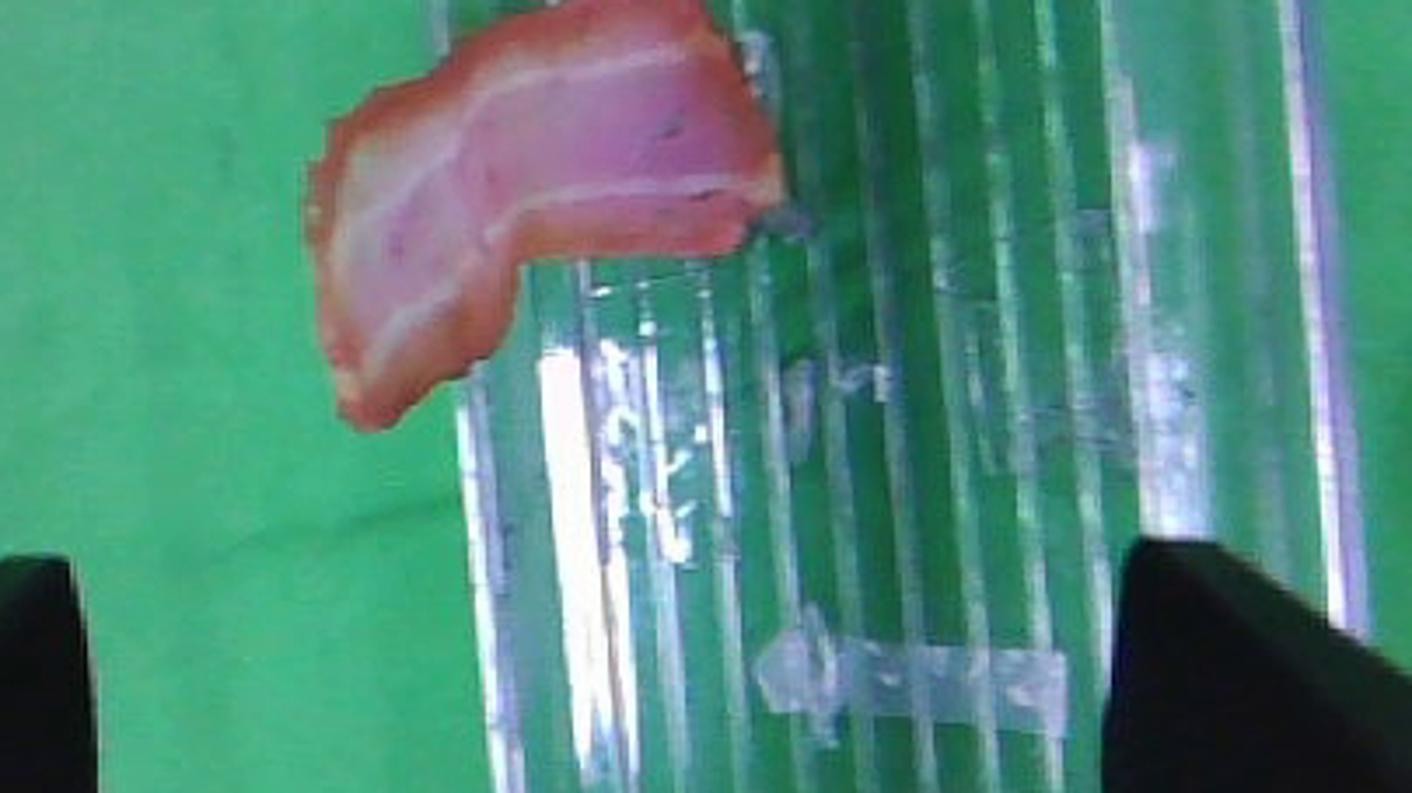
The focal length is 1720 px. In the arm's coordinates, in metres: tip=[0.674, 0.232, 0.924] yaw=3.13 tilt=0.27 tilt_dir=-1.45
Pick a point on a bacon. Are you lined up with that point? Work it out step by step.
Bacon: pixel (595, 127)
Where the gripper would land: (610, 288)
Error right in the image ≈ -0.003 m
Error up in the image ≈ 0.030 m
Image right, in the arm's axes = (cos(yaw), sin(yaw)) = (cos(3.13), sin(3.13)) = (-1.000, 0.012)
Image up, in the arm's axes = (-sin(yaw), cos(yaw)) = (-0.012, -1.000)
Move = error right · image right + error up · image up = -0.003 · (-1.000, 0.012) + 0.030 · (-0.012, -1.000) = (0.003, -0.030) m
Target = tip + move = (0.674, 0.232) + (0.003, -0.030) = (0.677, 0.202) m
Length of the move = √(0.003² + (-0.030)²) = 0.030 m
Lined up (within 0.02 m)? 0.030 ≥ 0.02, so no
